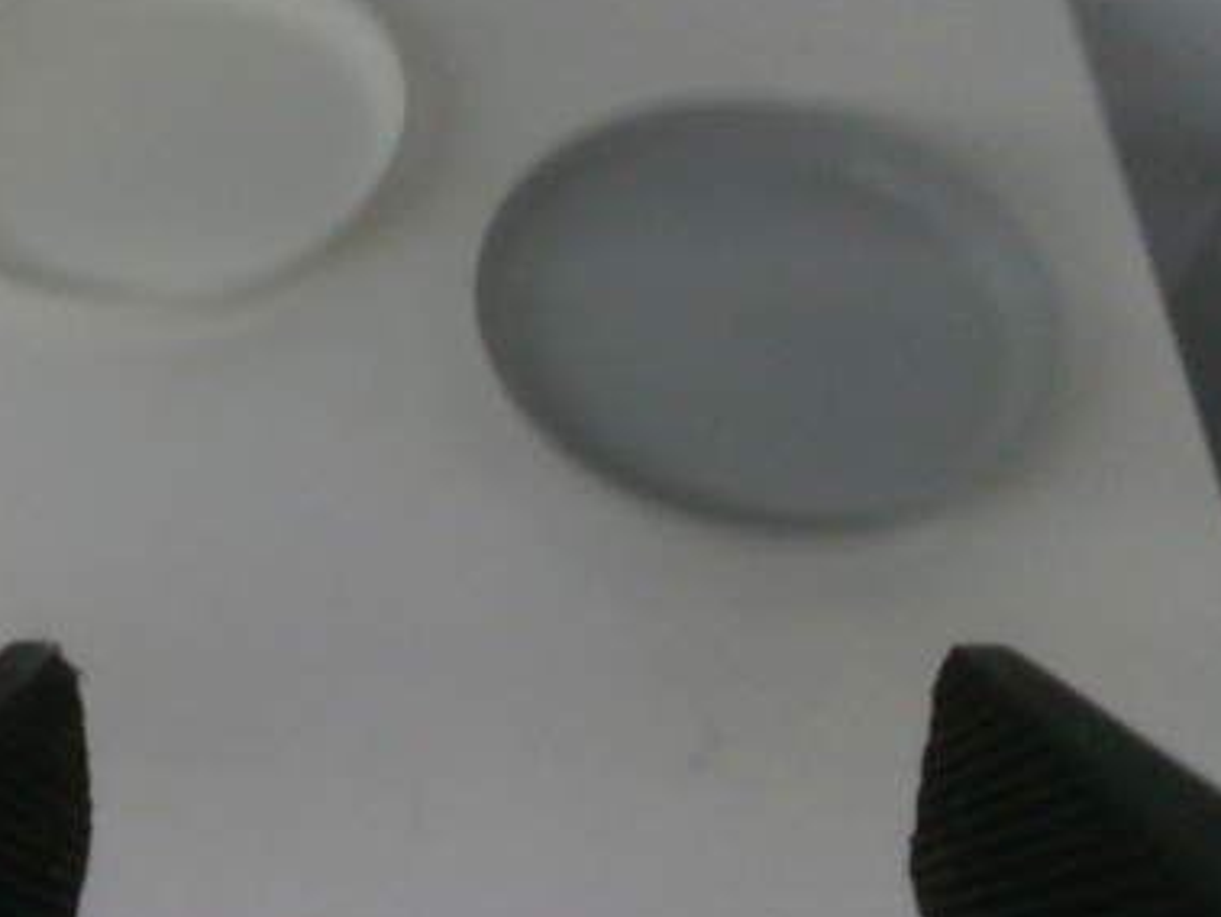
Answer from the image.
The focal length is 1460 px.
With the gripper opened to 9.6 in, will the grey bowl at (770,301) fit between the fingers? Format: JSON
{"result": true}
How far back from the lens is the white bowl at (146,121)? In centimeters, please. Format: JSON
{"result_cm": 55.9}
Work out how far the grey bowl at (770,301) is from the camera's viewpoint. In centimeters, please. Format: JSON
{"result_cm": 48.9}
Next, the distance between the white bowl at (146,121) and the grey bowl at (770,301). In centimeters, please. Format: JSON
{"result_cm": 24.3}
